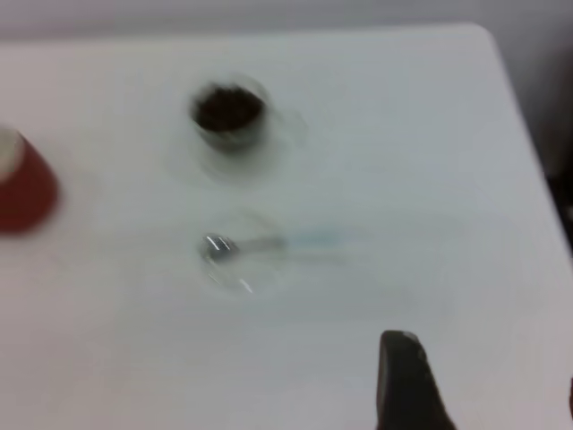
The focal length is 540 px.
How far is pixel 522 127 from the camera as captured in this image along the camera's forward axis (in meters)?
0.625

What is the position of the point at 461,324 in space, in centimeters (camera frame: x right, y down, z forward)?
(16.5, 9.6, 50.4)

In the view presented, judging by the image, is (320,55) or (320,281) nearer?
(320,281)

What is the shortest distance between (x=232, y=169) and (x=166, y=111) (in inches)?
4.99

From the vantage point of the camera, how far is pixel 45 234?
1.895 feet

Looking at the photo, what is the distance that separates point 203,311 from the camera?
526 millimetres

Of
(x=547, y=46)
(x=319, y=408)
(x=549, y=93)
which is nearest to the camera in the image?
(x=319, y=408)

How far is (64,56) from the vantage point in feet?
2.366

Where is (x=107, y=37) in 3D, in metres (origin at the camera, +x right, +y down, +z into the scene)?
(-0.239, -0.251, 0.754)

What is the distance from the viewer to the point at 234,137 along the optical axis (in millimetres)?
543

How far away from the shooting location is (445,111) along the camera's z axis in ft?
2.109

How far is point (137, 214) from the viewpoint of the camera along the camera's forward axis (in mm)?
587

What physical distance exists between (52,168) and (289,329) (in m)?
0.330

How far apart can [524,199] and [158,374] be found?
1.328ft

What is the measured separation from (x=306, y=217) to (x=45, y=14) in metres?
0.457

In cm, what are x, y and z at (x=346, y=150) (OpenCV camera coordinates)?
(7.4, -7.9, 62.1)

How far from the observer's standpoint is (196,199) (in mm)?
595

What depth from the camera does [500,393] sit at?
18.44 inches

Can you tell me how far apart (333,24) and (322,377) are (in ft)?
1.616

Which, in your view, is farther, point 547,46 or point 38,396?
point 547,46

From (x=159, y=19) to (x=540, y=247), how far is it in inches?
21.63

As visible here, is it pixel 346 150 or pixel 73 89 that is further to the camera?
pixel 73 89

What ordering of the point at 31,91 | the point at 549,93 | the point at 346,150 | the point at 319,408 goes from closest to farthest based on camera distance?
1. the point at 319,408
2. the point at 346,150
3. the point at 31,91
4. the point at 549,93
